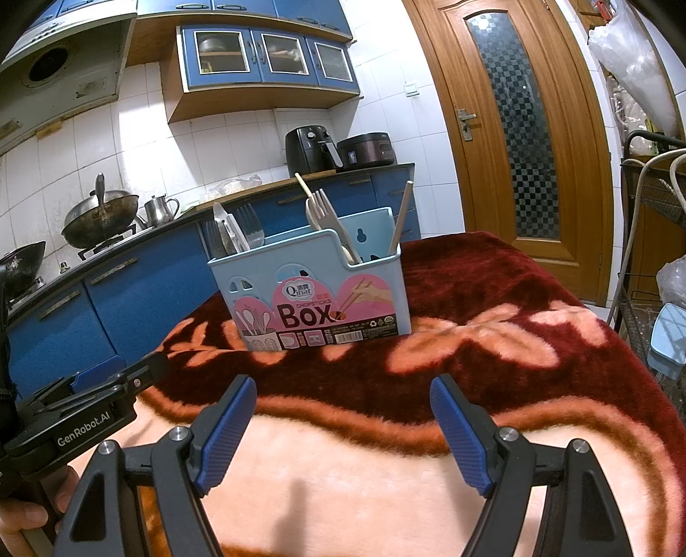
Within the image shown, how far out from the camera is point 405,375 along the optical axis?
19.7cm

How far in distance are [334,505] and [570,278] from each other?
61.36 inches

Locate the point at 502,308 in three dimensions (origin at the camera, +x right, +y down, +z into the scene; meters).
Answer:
(0.174, 0.030, 0.267)

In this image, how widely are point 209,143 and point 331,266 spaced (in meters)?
1.322

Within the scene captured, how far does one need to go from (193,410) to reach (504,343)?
0.905 ft

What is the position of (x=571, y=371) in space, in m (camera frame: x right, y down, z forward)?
(0.165, 0.061, 0.140)

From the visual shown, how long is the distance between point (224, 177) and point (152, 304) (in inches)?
33.39

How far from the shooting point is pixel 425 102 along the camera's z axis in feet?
4.205

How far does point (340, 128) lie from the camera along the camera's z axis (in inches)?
67.40

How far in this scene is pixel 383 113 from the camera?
147.8cm

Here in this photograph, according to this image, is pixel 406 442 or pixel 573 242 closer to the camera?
pixel 406 442

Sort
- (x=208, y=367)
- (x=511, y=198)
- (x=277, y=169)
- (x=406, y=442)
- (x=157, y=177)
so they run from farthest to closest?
(x=277, y=169) → (x=511, y=198) → (x=157, y=177) → (x=208, y=367) → (x=406, y=442)

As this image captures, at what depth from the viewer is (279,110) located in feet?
4.685

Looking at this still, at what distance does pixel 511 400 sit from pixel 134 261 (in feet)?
2.648

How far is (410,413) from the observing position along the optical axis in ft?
0.522

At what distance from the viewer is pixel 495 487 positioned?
0.148 ft

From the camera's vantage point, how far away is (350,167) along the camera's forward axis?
4.790ft

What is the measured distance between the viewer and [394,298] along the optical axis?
0.249m

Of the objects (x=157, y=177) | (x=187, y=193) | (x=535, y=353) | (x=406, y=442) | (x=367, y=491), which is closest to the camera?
(x=367, y=491)

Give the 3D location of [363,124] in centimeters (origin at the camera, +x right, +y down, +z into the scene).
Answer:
(13.0, -99.8, 159.5)

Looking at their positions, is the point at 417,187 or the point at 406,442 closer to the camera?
the point at 406,442

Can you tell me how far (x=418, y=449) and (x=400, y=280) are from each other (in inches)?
5.91

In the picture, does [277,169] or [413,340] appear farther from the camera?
[277,169]
